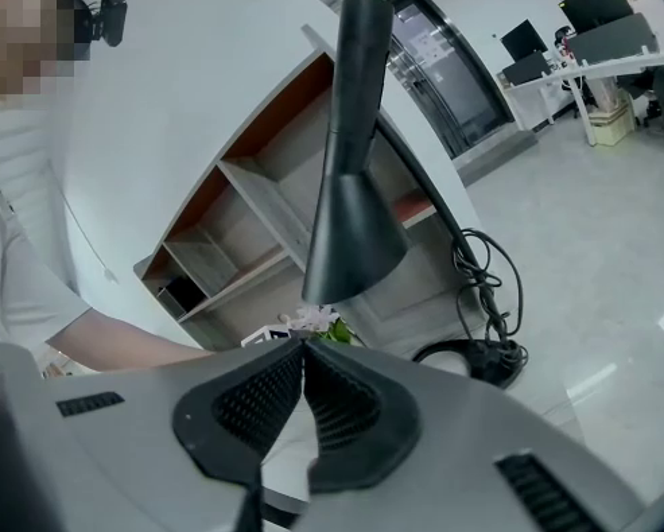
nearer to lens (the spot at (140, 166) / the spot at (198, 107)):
the spot at (198, 107)
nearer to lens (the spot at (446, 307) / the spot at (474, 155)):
the spot at (446, 307)
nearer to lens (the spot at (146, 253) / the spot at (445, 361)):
the spot at (445, 361)
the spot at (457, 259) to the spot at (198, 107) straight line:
24.8 inches
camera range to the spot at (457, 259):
8.4 inches
